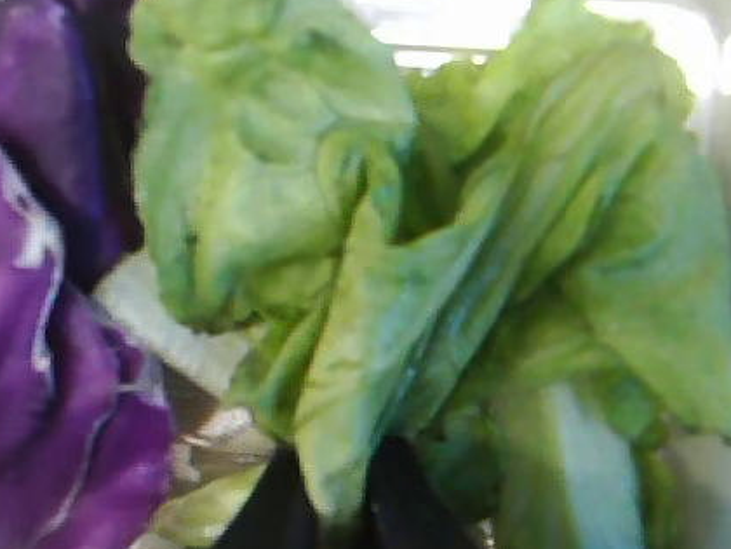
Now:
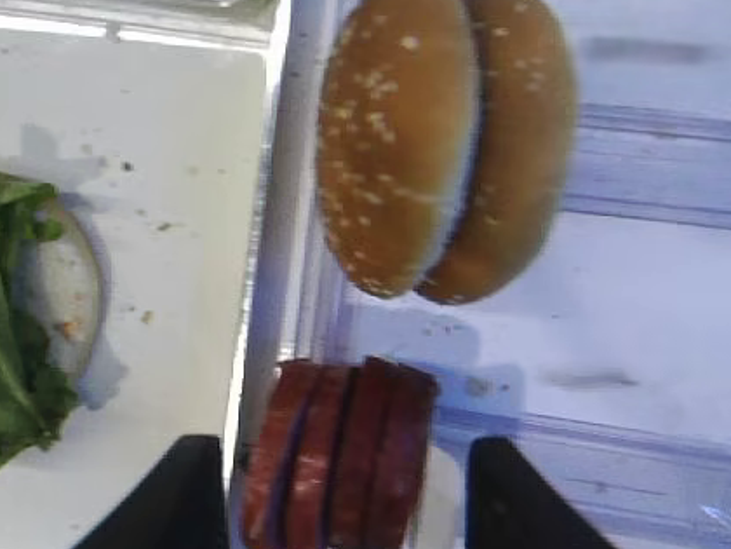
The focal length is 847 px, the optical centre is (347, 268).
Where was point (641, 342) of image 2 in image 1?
out of view
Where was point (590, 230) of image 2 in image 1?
out of view
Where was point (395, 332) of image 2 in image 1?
out of view
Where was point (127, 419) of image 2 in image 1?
out of view
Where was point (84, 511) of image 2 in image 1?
out of view
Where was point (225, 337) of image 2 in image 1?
out of view
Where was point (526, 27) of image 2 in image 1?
out of view
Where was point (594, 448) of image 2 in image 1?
out of view
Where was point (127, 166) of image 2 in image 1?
out of view
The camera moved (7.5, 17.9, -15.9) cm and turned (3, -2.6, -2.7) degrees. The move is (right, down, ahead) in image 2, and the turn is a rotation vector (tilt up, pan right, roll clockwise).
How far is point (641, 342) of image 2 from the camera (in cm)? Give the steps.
Match in image 1: out of view, so can't triangulate
Depth ≈ 28.8 cm
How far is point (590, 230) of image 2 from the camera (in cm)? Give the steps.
Match in image 1: out of view, so can't triangulate
Depth ≈ 28.7 cm
